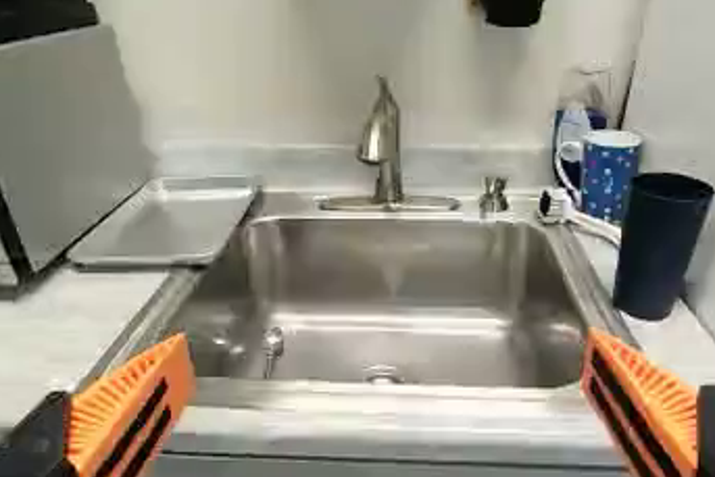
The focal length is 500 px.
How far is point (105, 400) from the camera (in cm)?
13.7
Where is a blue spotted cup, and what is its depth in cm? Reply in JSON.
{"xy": [609, 163], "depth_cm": 80.1}
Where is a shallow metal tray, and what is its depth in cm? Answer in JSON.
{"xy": [180, 221], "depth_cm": 87.4}
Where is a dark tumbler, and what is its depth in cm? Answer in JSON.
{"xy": [670, 205], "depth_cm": 55.1}
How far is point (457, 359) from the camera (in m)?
0.864
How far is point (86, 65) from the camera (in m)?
0.784
